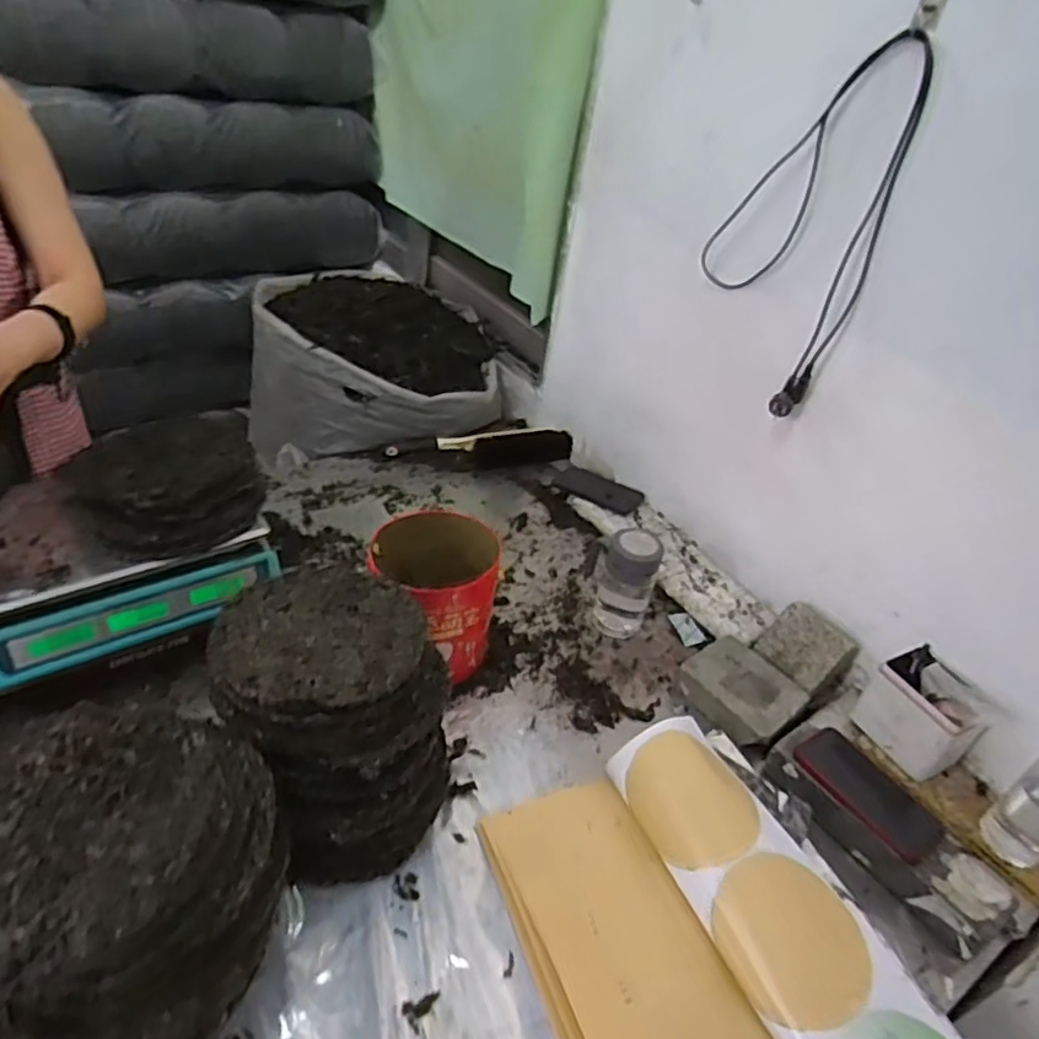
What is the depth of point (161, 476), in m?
0.85
